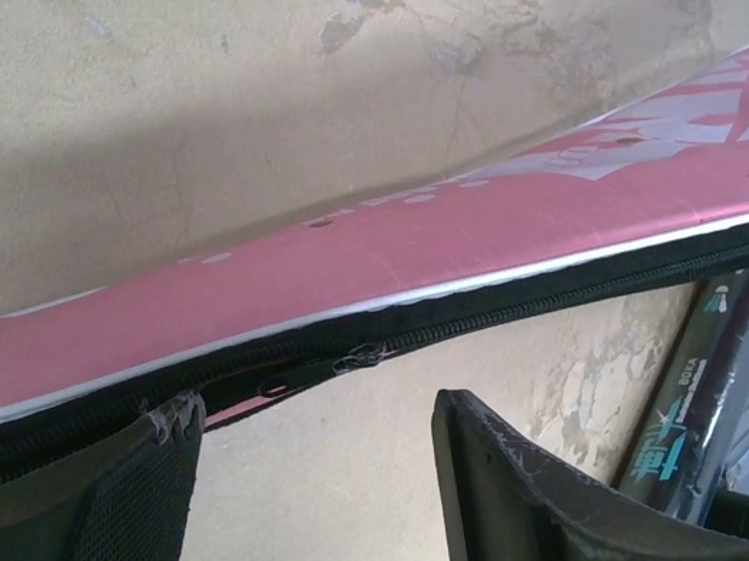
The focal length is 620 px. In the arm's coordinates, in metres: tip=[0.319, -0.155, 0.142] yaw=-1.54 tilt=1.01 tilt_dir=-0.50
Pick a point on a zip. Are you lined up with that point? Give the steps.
Zip: pixel (307, 361)
Going straight down, the gripper lands at: (289, 392)
Offset right in the image: about 0.003 m
Offset up in the image: about 0.009 m
Image right, in the arm's axes = (cos(yaw), sin(yaw)) = (cos(-1.54), sin(-1.54)) = (0.031, -1.000)
Image up, in the arm's axes = (-sin(yaw), cos(yaw)) = (1.000, 0.031)
Move = offset right * image right + offset up * image up = 0.003 * (0.031, -1.000) + 0.009 * (1.000, 0.031) = (0.009, -0.003) m
New position = tip + move = (0.319, -0.155) + (0.009, -0.003) = (0.328, -0.158) m
Length of the move = sqrt(0.009^2 + (-0.003)^2) = 0.009 m
Lined up (within 0.02 m)? 0.009 < 0.02, so yes
